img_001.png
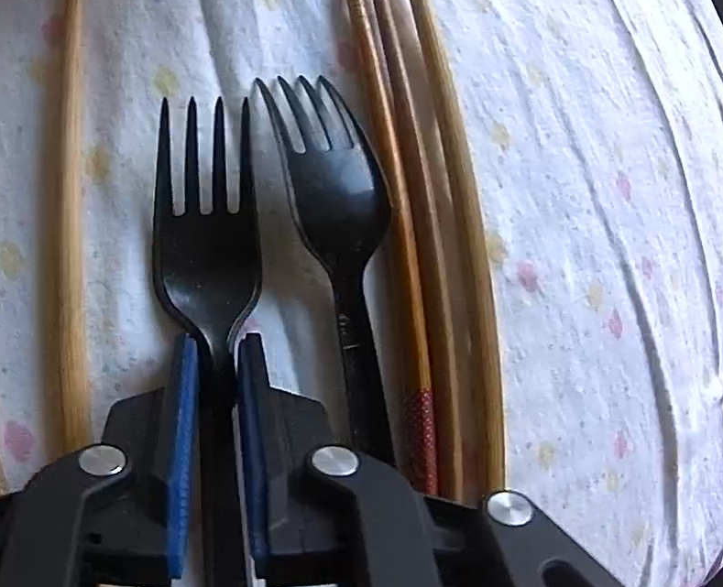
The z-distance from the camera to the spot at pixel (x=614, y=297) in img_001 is 0.181 meters.
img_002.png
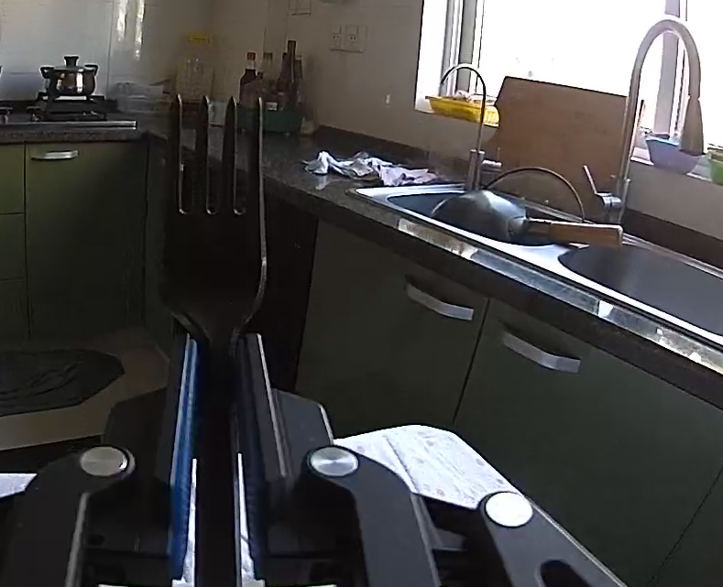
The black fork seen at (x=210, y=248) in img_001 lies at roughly 0.128 meters from the camera.
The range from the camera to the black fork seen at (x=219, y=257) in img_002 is 0.129 meters.
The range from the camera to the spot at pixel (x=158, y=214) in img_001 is 0.125 meters.
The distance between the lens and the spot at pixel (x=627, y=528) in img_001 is 0.178 meters.
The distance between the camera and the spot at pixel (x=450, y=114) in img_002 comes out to 1.467 meters.
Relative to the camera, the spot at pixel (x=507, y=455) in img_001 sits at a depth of 0.159 meters.
